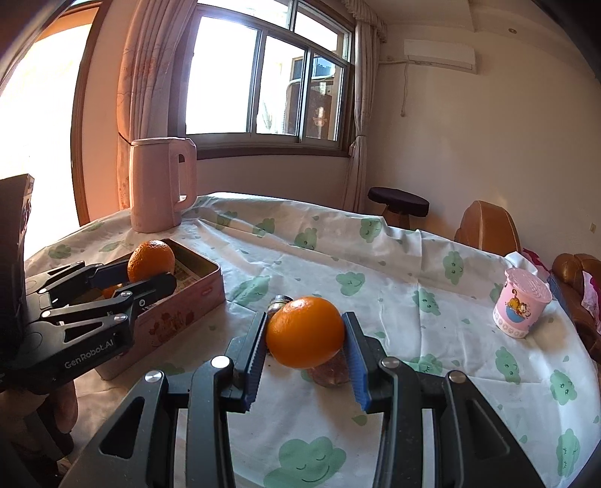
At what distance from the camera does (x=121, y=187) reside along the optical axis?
2.613 feet

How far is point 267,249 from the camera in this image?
416mm

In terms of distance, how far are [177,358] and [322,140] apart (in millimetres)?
2159

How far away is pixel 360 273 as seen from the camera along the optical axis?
0.376 metres

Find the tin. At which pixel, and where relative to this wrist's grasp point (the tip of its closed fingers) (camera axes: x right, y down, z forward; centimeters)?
(176, 315), offset (-13.9, 2.5, 9.0)

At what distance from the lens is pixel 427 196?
2115 mm

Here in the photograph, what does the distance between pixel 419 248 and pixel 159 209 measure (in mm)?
550

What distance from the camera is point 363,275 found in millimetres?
369

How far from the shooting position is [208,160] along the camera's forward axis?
119.4 cm

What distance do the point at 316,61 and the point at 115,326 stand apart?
2.306 metres

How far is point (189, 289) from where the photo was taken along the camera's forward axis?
230mm

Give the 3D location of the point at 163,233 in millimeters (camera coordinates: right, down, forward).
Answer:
(-318, -58, 453)

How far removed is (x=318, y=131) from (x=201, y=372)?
2.235 metres

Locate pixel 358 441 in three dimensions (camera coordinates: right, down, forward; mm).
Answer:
(45, 150, 141)

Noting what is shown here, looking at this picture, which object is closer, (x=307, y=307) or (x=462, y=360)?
(x=307, y=307)

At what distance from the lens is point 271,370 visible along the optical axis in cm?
20.3

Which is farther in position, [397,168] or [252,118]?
[397,168]

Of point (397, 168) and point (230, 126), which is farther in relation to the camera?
point (397, 168)

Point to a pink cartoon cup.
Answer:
[520,304]
